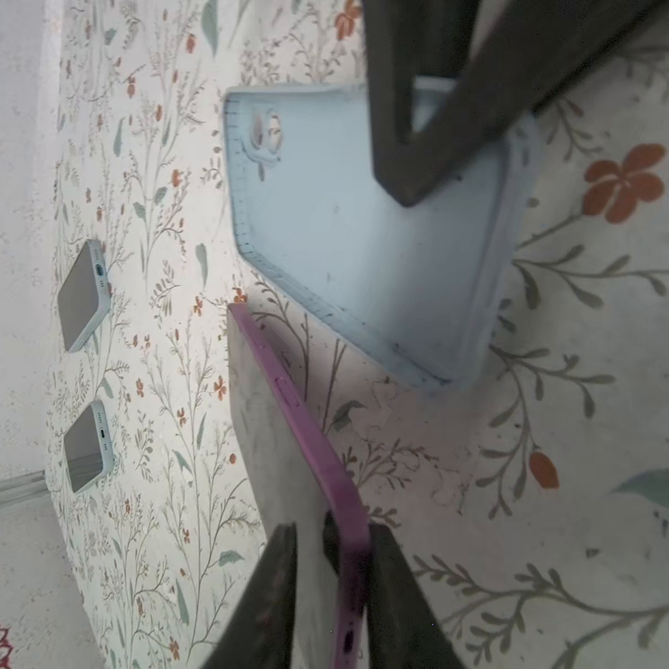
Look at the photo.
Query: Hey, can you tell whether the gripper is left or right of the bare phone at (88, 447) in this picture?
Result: right
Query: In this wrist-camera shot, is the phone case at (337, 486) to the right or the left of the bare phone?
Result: right
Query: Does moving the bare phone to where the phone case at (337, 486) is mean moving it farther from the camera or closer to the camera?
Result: closer
